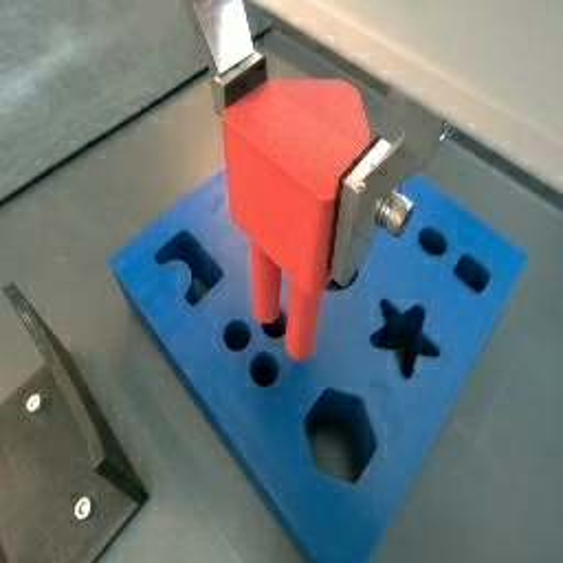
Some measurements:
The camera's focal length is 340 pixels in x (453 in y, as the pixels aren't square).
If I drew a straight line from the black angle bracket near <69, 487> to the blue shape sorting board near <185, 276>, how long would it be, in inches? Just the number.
5.3
